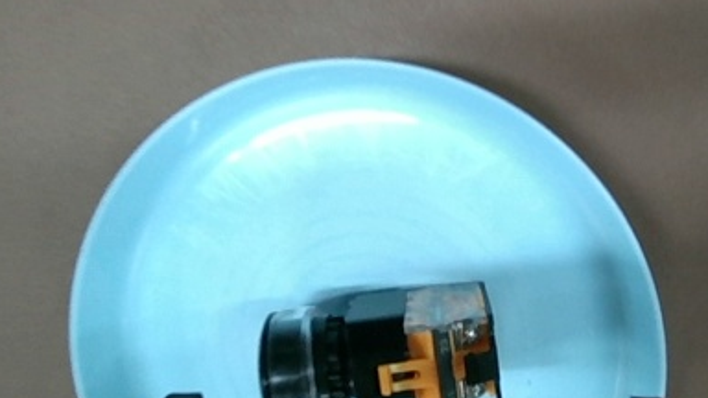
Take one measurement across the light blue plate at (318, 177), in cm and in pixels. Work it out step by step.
Actual span: about 18.1 cm
Edges: (72, 330), (660, 330)
Span in pixels = 660 - 72 = 588 px
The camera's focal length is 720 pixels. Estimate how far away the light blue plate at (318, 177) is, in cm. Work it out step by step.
Depth = focal length * actual span / span in pixels = 720 * 18.1 / 588 = 22.2 cm
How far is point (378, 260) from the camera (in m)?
0.22
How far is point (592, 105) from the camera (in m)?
0.22
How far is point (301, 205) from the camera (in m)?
0.22
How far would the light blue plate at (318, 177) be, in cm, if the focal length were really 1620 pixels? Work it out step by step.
Depth = focal length * actual span / span in pixels = 1620 * 18.1 / 588 = 49.9 cm
